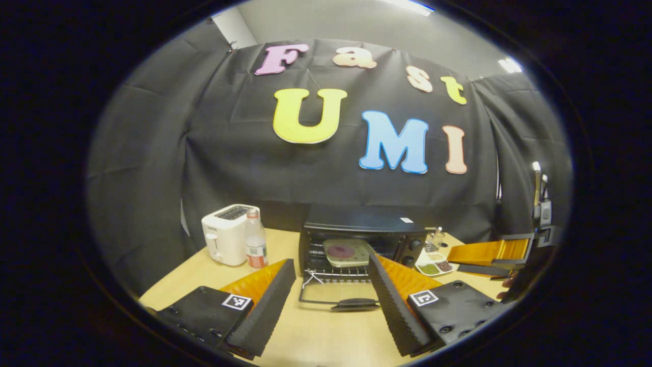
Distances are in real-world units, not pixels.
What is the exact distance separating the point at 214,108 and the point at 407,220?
3.497 ft

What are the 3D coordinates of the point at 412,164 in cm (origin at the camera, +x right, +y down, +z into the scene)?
(42.7, -12.6, 71.6)

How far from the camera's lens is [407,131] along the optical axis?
702 mm

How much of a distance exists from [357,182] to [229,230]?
0.558 meters

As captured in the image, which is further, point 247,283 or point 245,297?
point 247,283

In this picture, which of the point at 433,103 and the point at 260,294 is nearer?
the point at 260,294

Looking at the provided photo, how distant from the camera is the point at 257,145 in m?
0.684

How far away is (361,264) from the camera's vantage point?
15.79 inches

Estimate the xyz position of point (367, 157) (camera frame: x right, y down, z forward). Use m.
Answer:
(0.185, -0.150, 0.712)

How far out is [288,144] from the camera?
2.268 feet

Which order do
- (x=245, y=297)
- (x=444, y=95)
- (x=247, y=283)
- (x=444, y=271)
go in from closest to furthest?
(x=245, y=297), (x=247, y=283), (x=444, y=271), (x=444, y=95)

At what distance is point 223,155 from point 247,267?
0.594 metres

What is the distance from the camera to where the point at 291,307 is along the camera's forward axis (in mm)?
291

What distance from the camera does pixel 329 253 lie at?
17.22 inches

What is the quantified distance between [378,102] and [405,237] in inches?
27.83

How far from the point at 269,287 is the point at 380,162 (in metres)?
0.722

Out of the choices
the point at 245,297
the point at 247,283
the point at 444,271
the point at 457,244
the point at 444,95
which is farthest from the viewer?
the point at 444,95

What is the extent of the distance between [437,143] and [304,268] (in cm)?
89.8

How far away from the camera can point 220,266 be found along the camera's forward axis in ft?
1.279

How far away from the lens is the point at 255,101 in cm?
65.3

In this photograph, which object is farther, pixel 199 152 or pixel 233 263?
pixel 199 152

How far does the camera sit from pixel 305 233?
39.0 cm

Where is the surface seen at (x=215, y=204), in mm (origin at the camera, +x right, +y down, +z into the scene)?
(-586, 103, 719)
